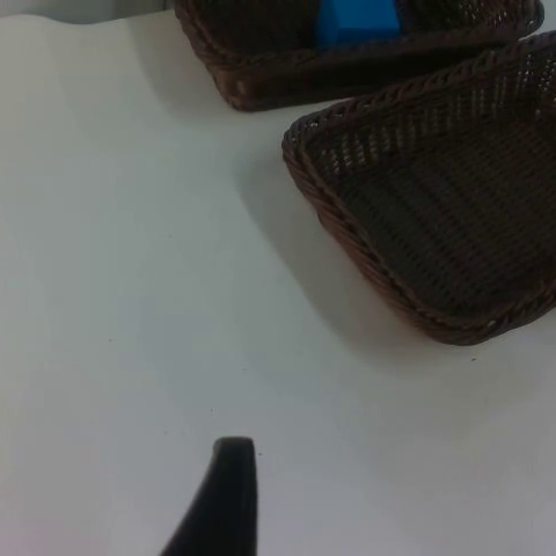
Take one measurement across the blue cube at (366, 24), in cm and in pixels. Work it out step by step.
Physical span ~ 6.5 cm
Edge pixels: (316, 24), (399, 24)
Span in the image = 399 - 316 = 83 px
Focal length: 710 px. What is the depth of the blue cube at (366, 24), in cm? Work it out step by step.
Depth = focal length * physical span / span in the image = 710 * 6.5 / 83 = 55.6 cm
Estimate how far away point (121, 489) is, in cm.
40.4
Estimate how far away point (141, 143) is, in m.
0.55
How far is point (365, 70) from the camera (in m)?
0.55
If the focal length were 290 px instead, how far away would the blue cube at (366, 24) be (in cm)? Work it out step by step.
Depth = focal length * physical span / span in the image = 290 * 6.5 / 83 = 22.7 cm
